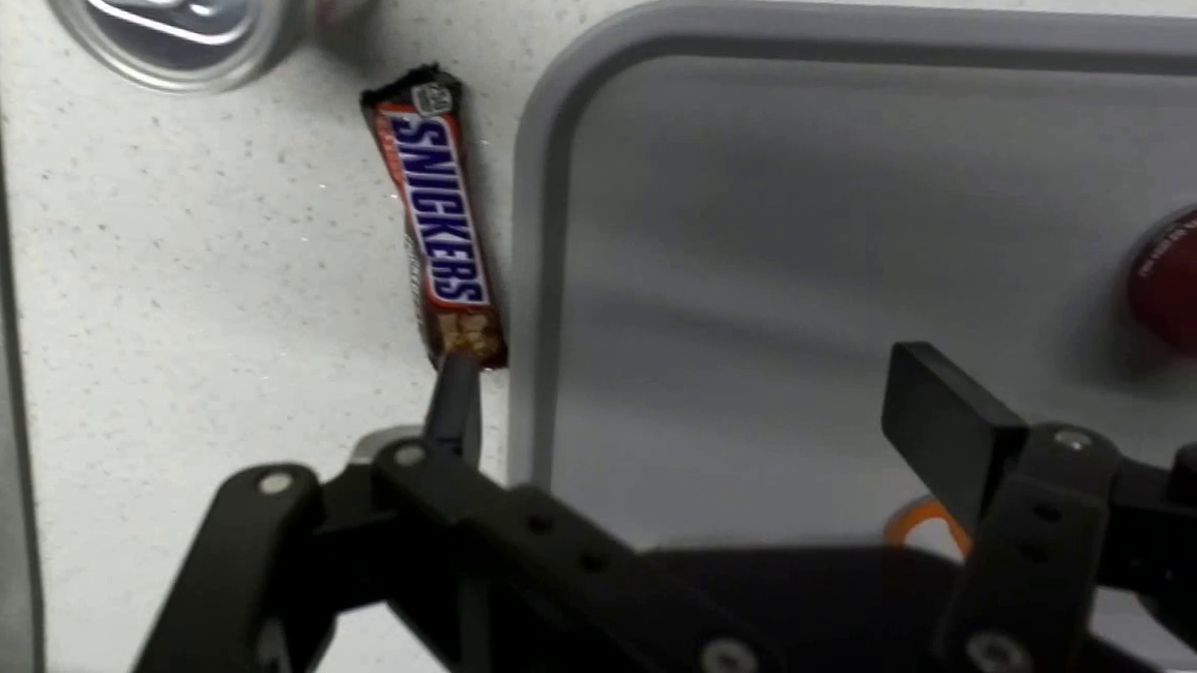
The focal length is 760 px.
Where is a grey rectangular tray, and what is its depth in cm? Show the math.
Location: (826, 179)
Endpoints: (513, 272), (1120, 272)
Apparent size = 1120 - 513 = 607 px
Real size ≈ 23.7 cm
Depth = focal length * real size / apparent size = 760 * 23.7 / 607 = 29.7 cm
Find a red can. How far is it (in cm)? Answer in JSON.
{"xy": [1162, 278], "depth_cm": 28.5}
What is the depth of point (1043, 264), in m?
0.295
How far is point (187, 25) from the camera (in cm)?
16.6
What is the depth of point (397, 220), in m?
0.299
